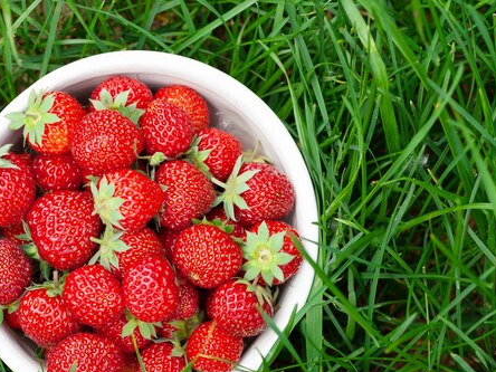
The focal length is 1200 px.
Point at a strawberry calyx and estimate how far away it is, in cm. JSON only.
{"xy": [265, 255], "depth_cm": 49.8}
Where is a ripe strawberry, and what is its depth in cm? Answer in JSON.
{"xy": [0, 186], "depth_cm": 49.2}
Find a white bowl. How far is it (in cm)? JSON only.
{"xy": [223, 115], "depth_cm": 54.3}
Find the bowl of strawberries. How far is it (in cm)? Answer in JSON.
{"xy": [136, 232], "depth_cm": 49.5}
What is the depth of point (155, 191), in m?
0.488
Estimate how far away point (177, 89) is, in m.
0.523
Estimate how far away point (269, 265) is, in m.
0.496
